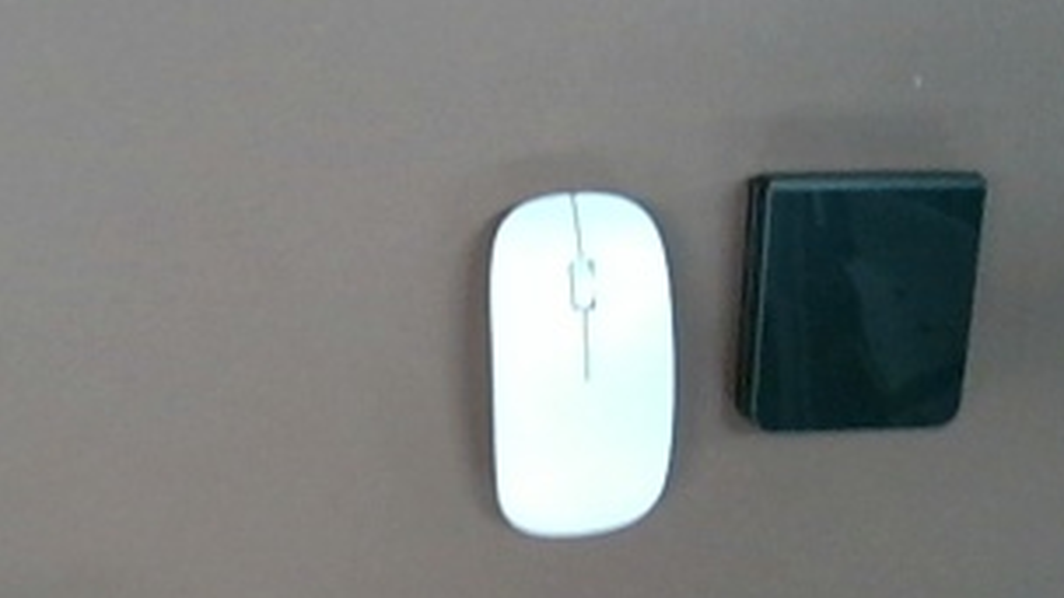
<question>gripper aperture needed for the phone?</question>
<answer>That'd be about 75 mm.</answer>
<question>In the real world, how wide is the mouse?</question>
<answer>I'd estimate 58 mm.</answer>
<question>Looking at this picture, how long is the mouse?</question>
<answer>About 110 mm.</answer>
